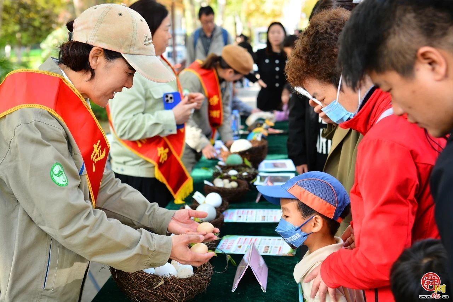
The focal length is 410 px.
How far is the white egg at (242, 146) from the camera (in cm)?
390.6
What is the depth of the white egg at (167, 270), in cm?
180.1
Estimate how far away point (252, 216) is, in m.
2.695
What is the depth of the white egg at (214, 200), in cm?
265.6
